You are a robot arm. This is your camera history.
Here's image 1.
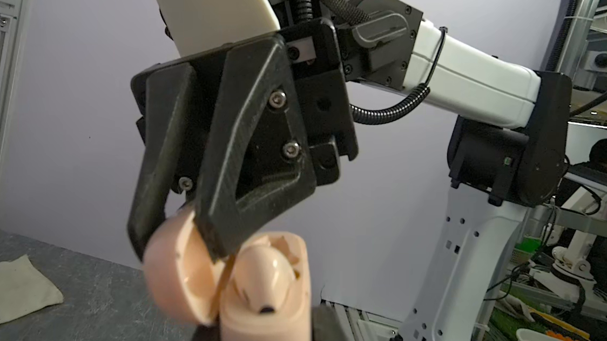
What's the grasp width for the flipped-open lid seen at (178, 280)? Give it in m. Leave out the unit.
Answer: 0.015
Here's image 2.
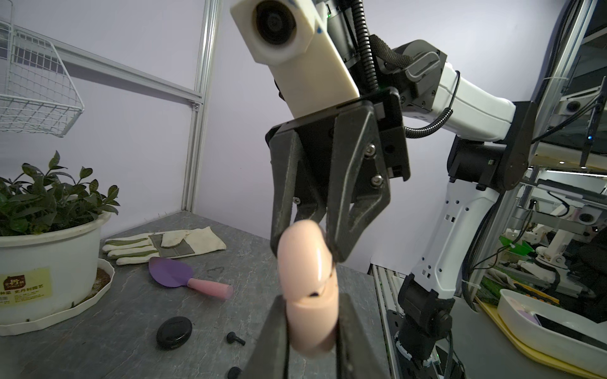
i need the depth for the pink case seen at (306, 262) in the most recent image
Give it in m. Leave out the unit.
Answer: 0.077
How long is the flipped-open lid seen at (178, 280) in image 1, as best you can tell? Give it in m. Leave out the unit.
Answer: 0.024
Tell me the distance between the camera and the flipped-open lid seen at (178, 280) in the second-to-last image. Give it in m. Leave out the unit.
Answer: 0.079
